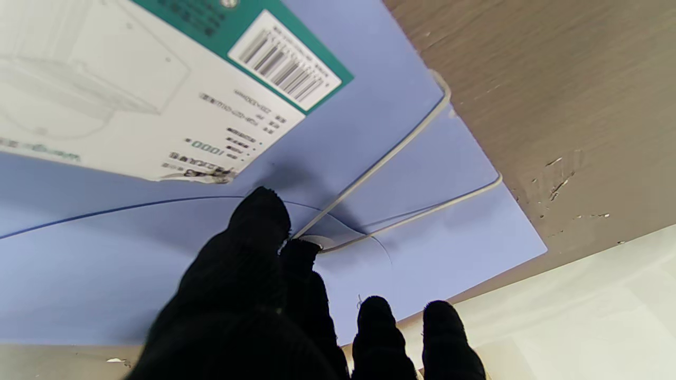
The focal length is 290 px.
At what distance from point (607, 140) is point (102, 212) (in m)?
0.27

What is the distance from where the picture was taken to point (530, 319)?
388mm

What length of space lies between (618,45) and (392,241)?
5.66 inches

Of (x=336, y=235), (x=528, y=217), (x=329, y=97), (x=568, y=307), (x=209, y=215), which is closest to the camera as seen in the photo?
(x=329, y=97)

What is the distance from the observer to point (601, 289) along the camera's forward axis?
0.36 meters

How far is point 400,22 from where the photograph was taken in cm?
9.2

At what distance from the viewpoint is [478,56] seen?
0.11 metres

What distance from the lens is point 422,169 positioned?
144 millimetres

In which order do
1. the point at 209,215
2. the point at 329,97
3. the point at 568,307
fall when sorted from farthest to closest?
1. the point at 568,307
2. the point at 209,215
3. the point at 329,97

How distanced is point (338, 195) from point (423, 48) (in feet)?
0.23

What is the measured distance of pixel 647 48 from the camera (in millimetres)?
121

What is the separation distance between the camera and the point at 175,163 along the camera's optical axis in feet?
0.34

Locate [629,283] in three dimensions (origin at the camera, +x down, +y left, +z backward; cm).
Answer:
(10.9, -37.5, -35.1)

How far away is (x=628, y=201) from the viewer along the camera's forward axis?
10.15 inches

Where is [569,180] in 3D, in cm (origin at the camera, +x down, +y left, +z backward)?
(-1.0, -17.1, -20.2)

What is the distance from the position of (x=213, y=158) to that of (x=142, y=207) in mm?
40

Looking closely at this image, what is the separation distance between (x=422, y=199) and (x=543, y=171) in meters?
0.09

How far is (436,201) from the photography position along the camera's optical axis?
17.1 cm

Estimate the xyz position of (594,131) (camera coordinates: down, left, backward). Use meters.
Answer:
(-0.036, -0.152, -0.162)

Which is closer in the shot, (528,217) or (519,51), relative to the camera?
(519,51)

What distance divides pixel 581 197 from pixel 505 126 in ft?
0.48

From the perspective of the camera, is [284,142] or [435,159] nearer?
[284,142]

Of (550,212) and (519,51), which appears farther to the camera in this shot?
(550,212)
